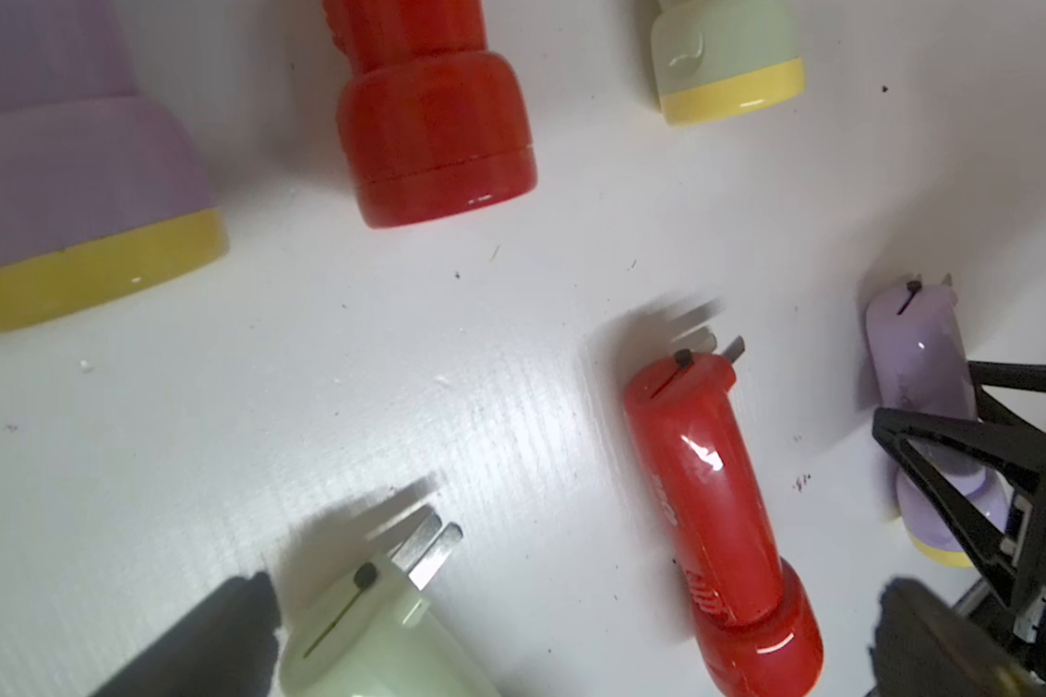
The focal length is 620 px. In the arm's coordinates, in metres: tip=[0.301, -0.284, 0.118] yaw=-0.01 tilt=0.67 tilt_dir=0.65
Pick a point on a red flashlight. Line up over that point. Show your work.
Red flashlight: at (758, 633)
Where the gripper would land: (393, 421)
Error right in the image ≈ 0.115 m
Error up in the image ≈ -0.082 m
Image right, in the arm's axes = (cos(yaw), sin(yaw)) = (cos(-0.01), sin(-0.01)) = (1.000, -0.010)
Image up, in the arm's axes = (-sin(yaw), cos(yaw)) = (0.010, 1.000)
Move = error right × image right + error up × image up = 0.115 × (1.000, -0.010) + (-0.082) × (0.010, 1.000) = (0.114, -0.083) m
New position = tip + move = (0.301, -0.284) + (0.114, -0.083) = (0.415, -0.367) m
Distance to move = √(0.114² + (-0.083)²) = 0.141 m
Lined up before the move (within 0.02 m)? 0.141 ≥ 0.02, so no
